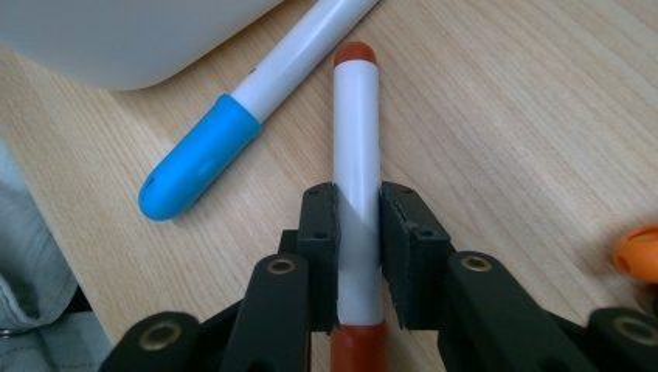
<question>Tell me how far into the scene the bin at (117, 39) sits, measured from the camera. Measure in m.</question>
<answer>0.096 m.</answer>
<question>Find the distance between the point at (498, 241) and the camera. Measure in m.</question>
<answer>0.108 m.</answer>
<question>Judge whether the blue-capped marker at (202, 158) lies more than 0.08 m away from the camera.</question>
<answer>Yes.</answer>
